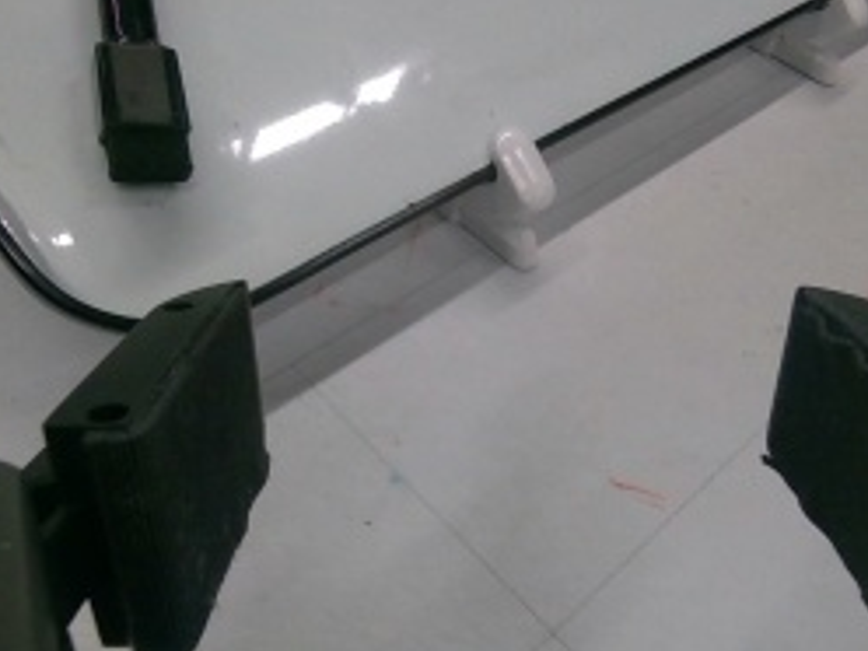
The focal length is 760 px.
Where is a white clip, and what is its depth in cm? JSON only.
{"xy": [502, 204], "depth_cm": 20.4}
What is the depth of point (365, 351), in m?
0.20
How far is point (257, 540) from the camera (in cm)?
16.3
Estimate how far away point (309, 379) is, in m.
0.19
